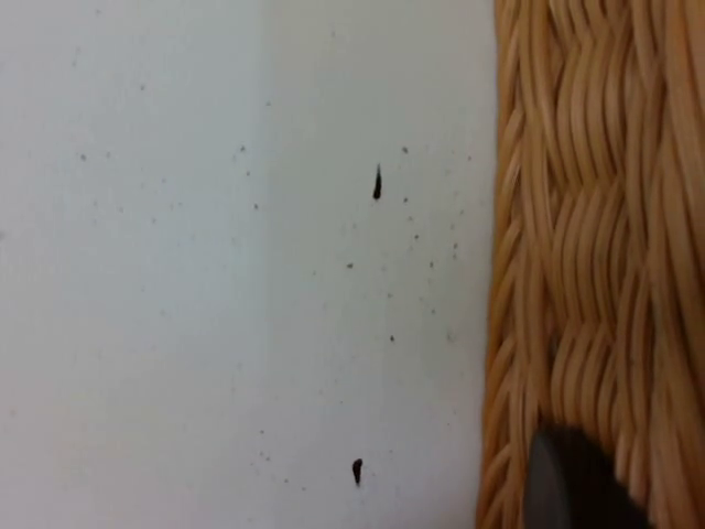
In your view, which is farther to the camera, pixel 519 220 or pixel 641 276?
pixel 519 220

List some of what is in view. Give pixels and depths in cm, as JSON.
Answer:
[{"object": "woven wall", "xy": [595, 220], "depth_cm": 10.8}, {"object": "speckled desk", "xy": [220, 276], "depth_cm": 11.0}]

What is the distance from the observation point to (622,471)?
0.091 m

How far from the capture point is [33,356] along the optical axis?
0.096m

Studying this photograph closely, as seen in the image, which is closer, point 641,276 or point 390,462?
point 641,276

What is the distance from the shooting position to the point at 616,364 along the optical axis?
0.101 metres

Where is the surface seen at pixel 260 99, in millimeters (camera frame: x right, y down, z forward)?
(-16, -29, 111)

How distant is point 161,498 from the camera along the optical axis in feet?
0.344

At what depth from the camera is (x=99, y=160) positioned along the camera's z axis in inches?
3.91

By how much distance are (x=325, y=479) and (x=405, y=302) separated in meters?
0.035

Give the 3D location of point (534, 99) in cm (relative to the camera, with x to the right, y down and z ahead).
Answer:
(3.2, -3.1, 12.1)

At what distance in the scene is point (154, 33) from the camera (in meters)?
0.103

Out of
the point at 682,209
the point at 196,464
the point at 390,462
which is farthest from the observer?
the point at 390,462

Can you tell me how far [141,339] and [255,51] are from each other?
5.0cm

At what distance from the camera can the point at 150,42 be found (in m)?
0.102

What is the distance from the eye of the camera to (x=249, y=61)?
0.363ft

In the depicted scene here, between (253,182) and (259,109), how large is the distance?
0.039ft
